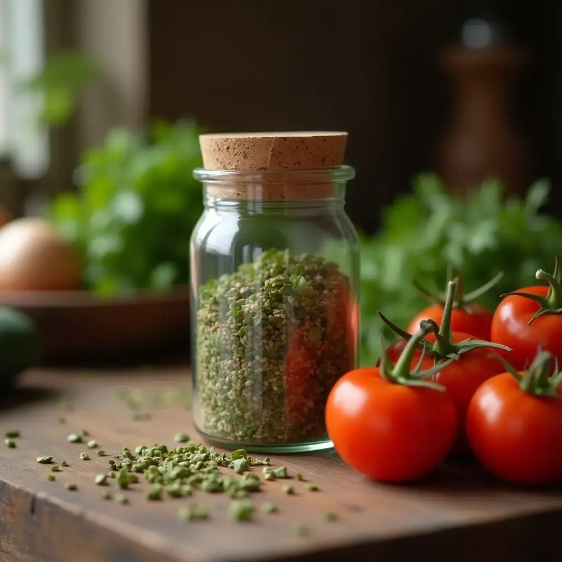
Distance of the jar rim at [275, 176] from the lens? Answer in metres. ~0.530m
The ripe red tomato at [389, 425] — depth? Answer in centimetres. ~47.7cm
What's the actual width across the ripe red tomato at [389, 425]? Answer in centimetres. ~4.4cm
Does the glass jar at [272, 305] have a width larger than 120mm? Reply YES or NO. NO
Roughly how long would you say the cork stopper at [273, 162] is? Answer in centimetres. ~5.2cm
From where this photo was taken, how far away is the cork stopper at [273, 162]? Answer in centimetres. ~52.7cm
